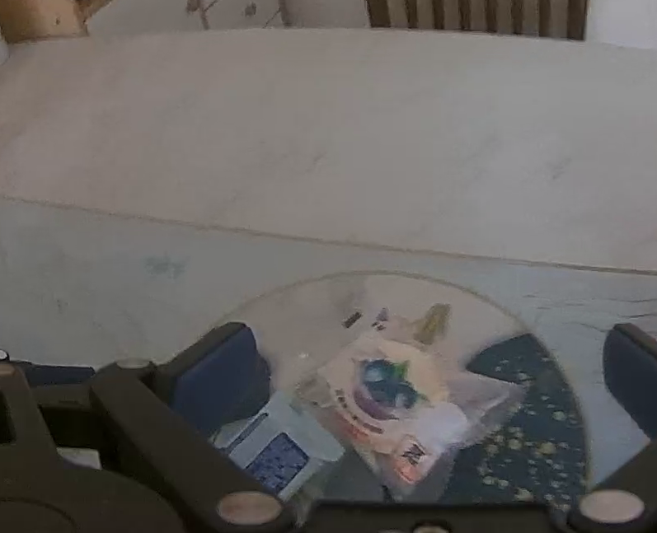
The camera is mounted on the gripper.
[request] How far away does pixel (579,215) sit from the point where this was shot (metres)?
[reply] 0.38m.
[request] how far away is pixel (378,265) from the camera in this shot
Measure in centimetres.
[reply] 38cm.
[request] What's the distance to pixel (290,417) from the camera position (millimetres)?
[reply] 286mm.
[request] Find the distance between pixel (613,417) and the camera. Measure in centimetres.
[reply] 28cm.
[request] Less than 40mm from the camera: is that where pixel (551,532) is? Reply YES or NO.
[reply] NO.
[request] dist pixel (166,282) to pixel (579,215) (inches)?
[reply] 11in.
